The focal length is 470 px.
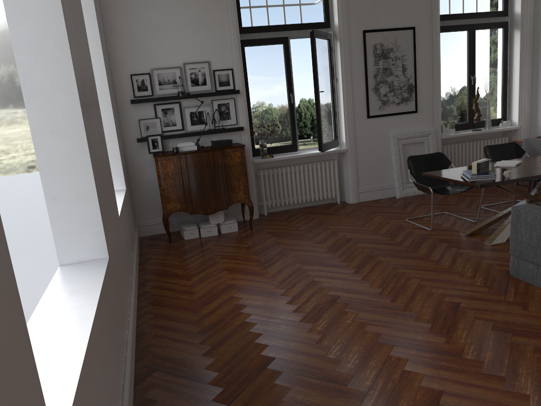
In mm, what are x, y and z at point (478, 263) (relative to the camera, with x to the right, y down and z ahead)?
(2058, 491, 4625)

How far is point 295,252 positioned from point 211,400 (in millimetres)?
2778

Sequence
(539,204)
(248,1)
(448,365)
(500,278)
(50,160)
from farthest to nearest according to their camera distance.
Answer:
(248,1) > (539,204) > (500,278) > (448,365) > (50,160)

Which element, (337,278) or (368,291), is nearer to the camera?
(368,291)

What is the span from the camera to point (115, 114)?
606 cm

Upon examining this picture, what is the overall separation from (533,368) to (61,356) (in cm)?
268

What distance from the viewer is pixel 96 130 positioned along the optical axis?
3465 millimetres

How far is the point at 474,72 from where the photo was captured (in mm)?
8055

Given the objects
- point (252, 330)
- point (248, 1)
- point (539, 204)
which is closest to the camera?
point (252, 330)

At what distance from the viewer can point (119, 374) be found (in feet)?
8.69

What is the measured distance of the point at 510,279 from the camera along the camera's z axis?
417cm

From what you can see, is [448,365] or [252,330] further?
[252,330]

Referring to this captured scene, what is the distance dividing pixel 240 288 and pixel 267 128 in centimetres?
346

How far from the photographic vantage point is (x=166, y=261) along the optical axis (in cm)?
566

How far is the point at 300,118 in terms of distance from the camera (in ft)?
34.9

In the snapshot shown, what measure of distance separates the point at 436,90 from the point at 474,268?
4.09 metres

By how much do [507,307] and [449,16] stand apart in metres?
5.80

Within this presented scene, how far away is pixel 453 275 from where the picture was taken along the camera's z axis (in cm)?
439

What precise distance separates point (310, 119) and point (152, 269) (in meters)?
6.37

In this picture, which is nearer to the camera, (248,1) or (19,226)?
(248,1)

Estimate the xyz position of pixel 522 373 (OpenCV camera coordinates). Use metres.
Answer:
(1.53, 0.97, 2.84)

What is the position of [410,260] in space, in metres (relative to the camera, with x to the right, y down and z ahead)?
(1.46, 0.49, 4.87)

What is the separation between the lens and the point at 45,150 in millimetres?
2772
